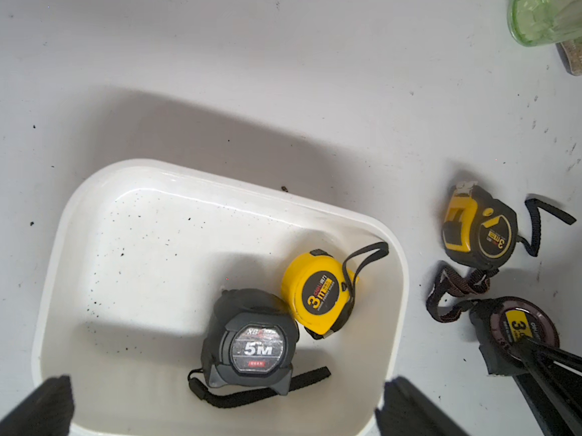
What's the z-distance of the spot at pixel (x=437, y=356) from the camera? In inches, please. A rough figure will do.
The spot at pixel (x=437, y=356) sits about 15 inches away.

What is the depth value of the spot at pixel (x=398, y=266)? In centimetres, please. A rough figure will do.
Roughly 27 centimetres.

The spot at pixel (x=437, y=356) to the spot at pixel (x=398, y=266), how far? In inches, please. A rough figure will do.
Estimated: 6 inches.

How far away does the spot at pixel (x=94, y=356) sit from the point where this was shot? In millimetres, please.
The spot at pixel (x=94, y=356) sits about 243 millimetres away.

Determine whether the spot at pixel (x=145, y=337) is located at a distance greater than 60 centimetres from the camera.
No.

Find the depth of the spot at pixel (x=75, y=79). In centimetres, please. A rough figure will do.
Depth: 23 centimetres.

